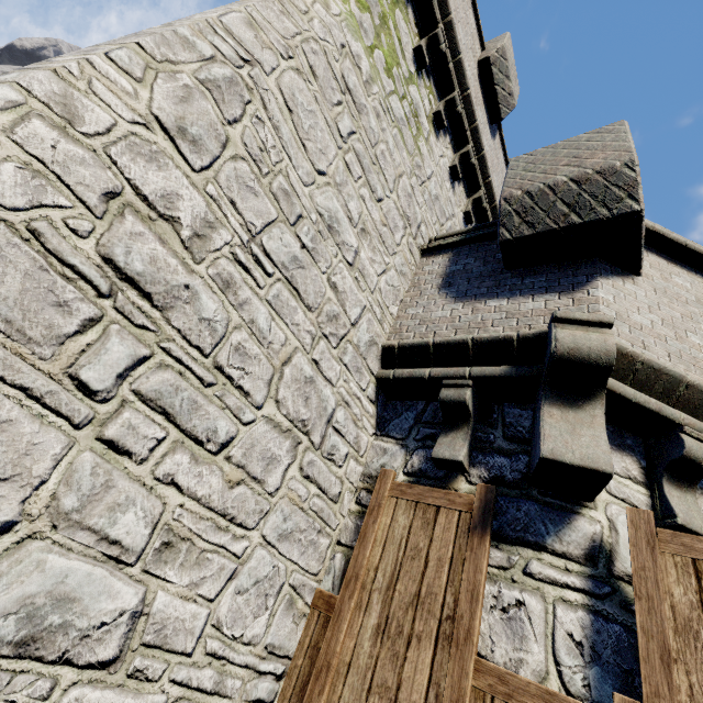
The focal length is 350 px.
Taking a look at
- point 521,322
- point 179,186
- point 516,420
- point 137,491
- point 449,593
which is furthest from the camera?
point 521,322

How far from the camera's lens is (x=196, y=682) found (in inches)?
90.0

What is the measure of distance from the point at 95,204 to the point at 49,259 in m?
0.41

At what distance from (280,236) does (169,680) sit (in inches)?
127

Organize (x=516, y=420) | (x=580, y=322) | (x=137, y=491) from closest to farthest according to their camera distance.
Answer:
(x=137, y=491) < (x=580, y=322) < (x=516, y=420)

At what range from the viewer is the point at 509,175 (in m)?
4.75

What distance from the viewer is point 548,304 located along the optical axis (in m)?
3.78

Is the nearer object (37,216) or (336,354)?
(37,216)

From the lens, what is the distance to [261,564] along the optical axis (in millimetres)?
2764

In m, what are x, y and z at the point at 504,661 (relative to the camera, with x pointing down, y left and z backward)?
(2.09, -1.03, -2.37)

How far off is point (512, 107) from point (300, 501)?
10.1 meters

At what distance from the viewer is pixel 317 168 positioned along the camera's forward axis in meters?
3.62

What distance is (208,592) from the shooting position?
239 centimetres

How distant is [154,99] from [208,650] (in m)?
3.69

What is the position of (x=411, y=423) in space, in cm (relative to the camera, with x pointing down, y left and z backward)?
(84, -70, -409)

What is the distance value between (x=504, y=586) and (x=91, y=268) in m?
3.49

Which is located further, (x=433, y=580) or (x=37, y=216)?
(x=433, y=580)

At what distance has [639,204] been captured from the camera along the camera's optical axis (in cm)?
348

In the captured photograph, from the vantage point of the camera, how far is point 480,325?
4.00 metres

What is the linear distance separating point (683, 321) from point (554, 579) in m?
3.05

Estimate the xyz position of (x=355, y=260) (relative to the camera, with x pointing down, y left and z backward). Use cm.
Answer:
(-105, -4, -408)

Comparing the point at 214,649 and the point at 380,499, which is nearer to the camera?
the point at 214,649

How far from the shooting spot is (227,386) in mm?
2604
